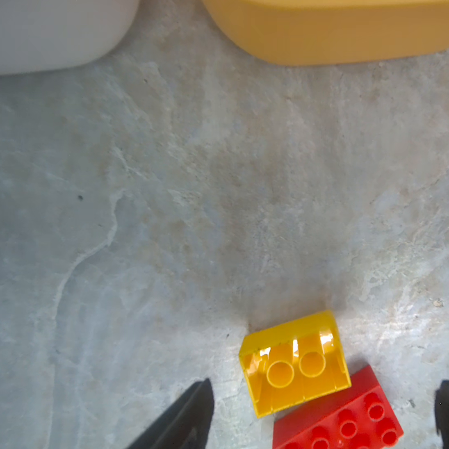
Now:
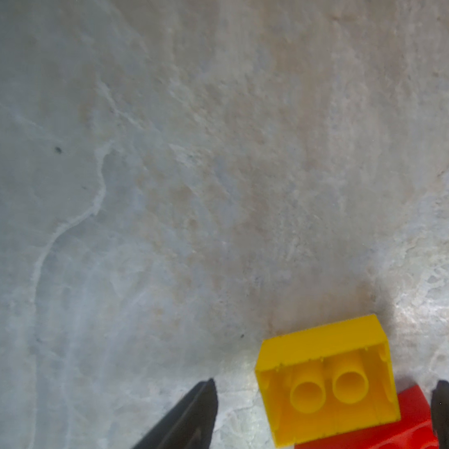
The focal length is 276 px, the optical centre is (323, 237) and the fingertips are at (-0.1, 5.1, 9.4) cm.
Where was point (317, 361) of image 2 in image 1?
[285, 345]
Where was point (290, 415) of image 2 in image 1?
[267, 391]
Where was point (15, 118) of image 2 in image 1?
[47, 175]
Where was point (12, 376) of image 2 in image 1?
[32, 384]
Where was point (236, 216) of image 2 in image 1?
[220, 240]
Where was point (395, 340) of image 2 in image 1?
[349, 330]
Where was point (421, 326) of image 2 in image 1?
[368, 317]
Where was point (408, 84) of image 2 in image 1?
[343, 140]
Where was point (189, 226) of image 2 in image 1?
[183, 250]
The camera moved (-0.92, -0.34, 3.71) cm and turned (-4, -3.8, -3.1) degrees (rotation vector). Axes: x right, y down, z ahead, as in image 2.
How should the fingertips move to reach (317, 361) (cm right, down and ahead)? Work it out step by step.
Match in image 1: (285, 345)
Lens distortion: small
With the camera's turn undone = (285, 345) rotated by (4, 3.8, 3.1) degrees = (299, 321)
Shift in y = 321 - 361 = -40 px
Pixels from centre = 321 - 237 = 84 px
Depth = (focal length * move down - pixels from centre * move ahead) / shift = (276 * (-0.34) - 84 * 3.71) / (-40) = (-93.84 - 311.64) / (-40) = -405.48 / (-40) = 10.1 cm
Right of the camera ≈ -0.2 cm
Down from the camera ≈ 4.3 cm
From the fingertips = (right, down, depth) - fingertips = (-0.2, 4.3, 10.1) - (-0.1, 5.1, 9.4) = (-0.1, -0.8, 0.7) cm
Would the fingertips close on that exact spot? maybe
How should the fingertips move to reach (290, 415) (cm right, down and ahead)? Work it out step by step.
Match in image 1: (267, 391)
Lens distortion: small
With the camera's turn undone = (267, 391) rotated by (4, 3.8, 3.1) degrees = (280, 362)
Shift in y = 362 - 415 = -53 px
Pixels from centre = 362 - 237 = 125 px
Depth = (focal length * move down - pixels from centre * move ahead) / shift = (276 * (-0.34) - 125 * 3.71) / (-53) = (-93.84 - 463.75) / (-53) = -557.59 / (-53) = 10.5 cm
Right of the camera ≈ -1.3 cm
Down from the camera ≈ 6.3 cm
From the fingertips = (right, down, depth) - fingertips = (-1.3, 6.3, 10.5) - (-0.1, 5.1, 9.4) = (-1.2, 1.2, 1.1) cm
Would the fingertips close on that exact spot? maybe
